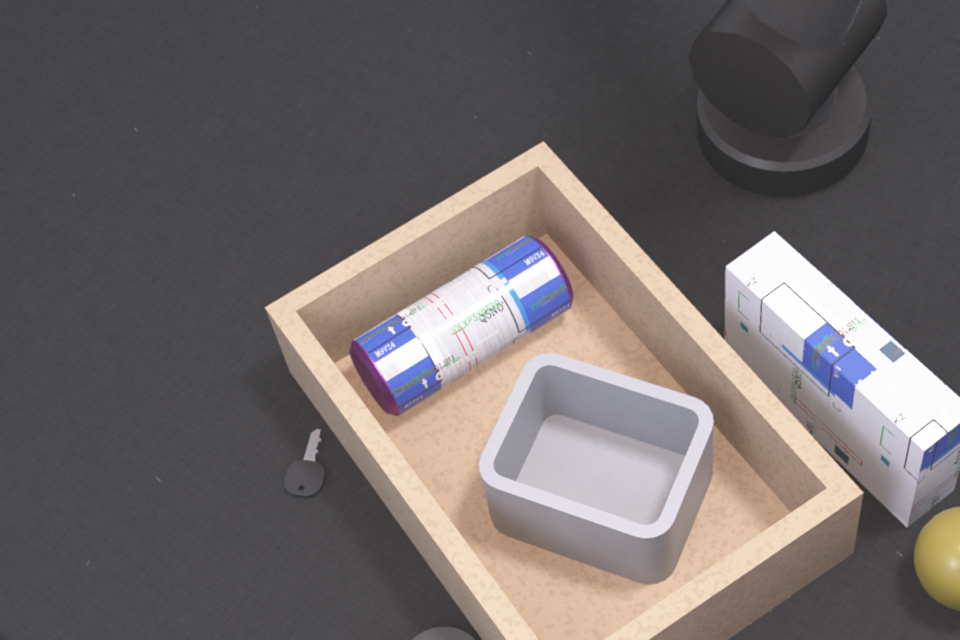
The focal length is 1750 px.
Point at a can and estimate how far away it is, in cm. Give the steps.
Pixel: (461, 325)
Endpoints: (365, 384), (560, 263)
Apparent size = sqrt((560 - 365)^2 + (384 - 263)^2) = 229 px
True size ≈ 13.8 cm
Depth = focal length * true size / apparent size = 1750 * 13.8 / 229 = 105.5 cm
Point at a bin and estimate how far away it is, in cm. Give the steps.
Pixel: (599, 466)
Endpoints: (494, 429), (701, 502)
Apparent size = sqrt((701 - 494)^2 + (502 - 429)^2) = 219 px
True size ≈ 12.5 cm
Depth = focal length * true size / apparent size = 1750 * 12.5 / 219 = 99.9 cm
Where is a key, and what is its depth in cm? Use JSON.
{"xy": [306, 472], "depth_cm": 105.2}
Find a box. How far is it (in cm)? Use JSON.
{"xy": [844, 378], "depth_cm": 94.6}
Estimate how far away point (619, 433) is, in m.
1.039
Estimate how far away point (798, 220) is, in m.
1.116
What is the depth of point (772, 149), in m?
1.105
